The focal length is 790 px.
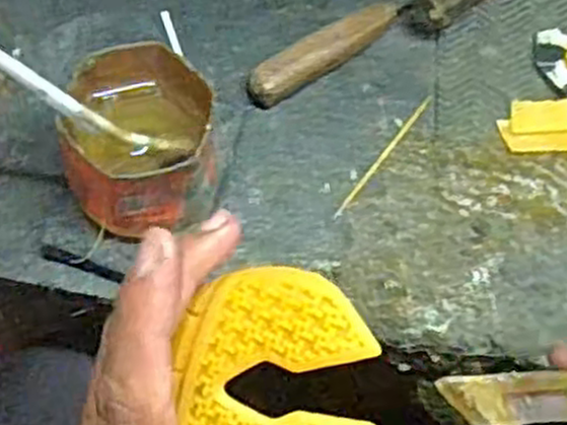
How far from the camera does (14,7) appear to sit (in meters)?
0.512

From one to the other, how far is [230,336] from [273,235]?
210 millimetres

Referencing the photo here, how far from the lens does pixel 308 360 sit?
25.4cm

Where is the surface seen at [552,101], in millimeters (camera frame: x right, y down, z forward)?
(165, -68, 508)

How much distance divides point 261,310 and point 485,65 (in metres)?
0.318

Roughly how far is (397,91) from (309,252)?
12.3 cm

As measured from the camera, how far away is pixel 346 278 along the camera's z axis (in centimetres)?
46.5

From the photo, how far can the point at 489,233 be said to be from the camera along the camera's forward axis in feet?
1.573

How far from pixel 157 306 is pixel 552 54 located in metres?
0.392

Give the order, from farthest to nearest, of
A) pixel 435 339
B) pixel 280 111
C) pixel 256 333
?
pixel 280 111 > pixel 435 339 > pixel 256 333

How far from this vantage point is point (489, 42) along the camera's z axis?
20.78 inches

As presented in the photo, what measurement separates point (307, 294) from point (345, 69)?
0.290m

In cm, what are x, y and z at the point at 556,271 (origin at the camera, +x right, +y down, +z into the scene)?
(15.7, 3.4, 47.5)

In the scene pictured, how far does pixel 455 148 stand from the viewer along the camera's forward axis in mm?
500

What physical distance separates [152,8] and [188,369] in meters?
0.318

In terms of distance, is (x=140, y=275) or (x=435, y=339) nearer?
(x=140, y=275)

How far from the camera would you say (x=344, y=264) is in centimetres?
46.8

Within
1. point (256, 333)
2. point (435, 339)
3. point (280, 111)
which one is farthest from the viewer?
point (280, 111)

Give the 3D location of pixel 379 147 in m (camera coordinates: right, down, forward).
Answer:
(0.059, -0.040, 0.501)

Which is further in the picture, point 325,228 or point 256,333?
point 325,228

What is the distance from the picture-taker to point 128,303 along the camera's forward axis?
0.666 ft

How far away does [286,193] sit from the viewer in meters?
0.486

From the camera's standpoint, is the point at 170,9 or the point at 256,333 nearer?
the point at 256,333
